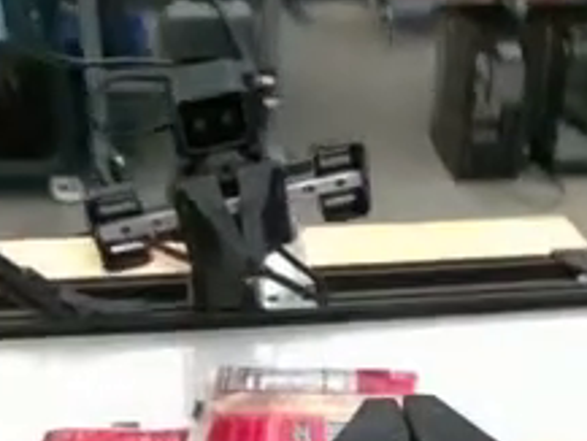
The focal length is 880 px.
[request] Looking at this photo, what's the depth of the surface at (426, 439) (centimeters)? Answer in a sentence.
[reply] The distance from the camera to the surface at (426, 439) is 8.9 centimeters.
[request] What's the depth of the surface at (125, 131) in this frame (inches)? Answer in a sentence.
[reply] Looking through the camera, the surface at (125, 131) is about 112.2 inches away.
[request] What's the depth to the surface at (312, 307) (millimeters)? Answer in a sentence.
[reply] Seen from the camera, the surface at (312, 307) lies at a depth of 761 millimeters.
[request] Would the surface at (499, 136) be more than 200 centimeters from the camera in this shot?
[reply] Yes
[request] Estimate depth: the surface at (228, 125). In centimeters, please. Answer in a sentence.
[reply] The camera sees the surface at (228, 125) at a depth of 55.4 centimeters.
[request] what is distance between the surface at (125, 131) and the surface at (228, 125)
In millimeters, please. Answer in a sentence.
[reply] The Euclidean distance from the surface at (125, 131) to the surface at (228, 125) measures 2360 millimeters.
